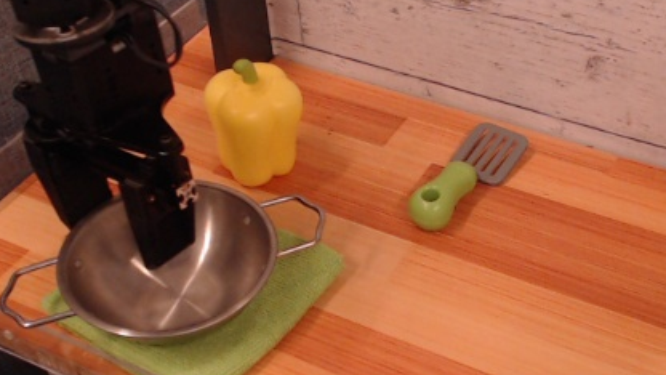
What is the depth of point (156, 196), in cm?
40.8
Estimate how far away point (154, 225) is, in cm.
41.3
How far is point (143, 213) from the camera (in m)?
0.409
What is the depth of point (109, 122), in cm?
40.9
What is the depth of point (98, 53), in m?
0.393
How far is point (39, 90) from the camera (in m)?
0.437
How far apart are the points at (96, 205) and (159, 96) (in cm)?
7.8
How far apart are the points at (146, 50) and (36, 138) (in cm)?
7.0
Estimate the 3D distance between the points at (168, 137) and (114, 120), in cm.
3.0
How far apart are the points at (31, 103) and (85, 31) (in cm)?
6.8
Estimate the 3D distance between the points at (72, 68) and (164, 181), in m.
0.057
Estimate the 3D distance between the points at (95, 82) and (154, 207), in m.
0.056
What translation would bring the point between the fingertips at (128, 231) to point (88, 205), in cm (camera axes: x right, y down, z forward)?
-2.2, -1.3, 1.1
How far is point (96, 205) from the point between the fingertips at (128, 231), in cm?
2.8
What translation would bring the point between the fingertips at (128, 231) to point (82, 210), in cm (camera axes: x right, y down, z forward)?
-2.5, -1.0, 0.8
